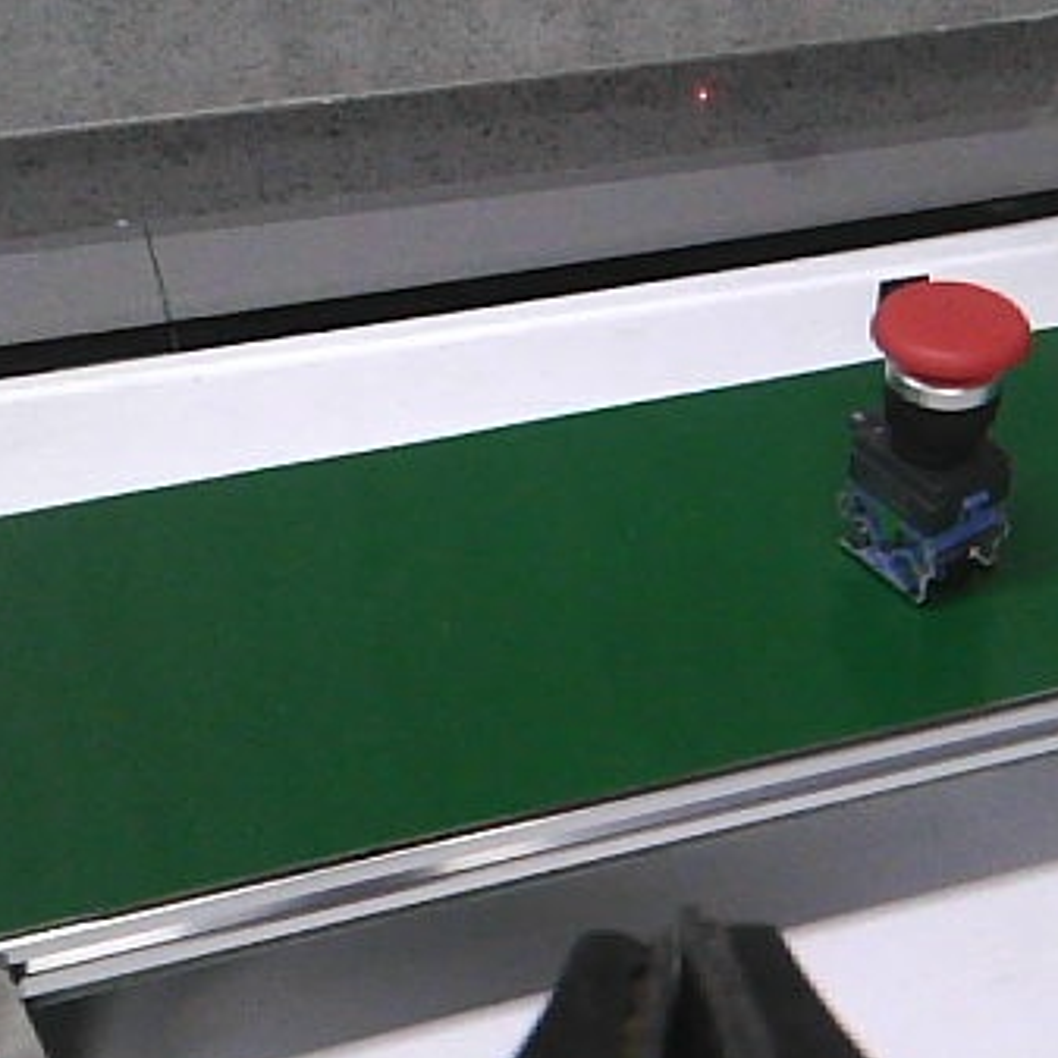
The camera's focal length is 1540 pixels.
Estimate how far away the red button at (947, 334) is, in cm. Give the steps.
Actual size ≈ 3.6 cm
Endpoints: (874, 334), (1031, 334)
Size in the image = 1031 − 874 = 157 px
Depth = focal length × actual size ÷ size in the image = 1540 × 3.6 ÷ 157 = 35.3 cm
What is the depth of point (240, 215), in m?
0.579
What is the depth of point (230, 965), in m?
0.408
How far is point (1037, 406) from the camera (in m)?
0.464
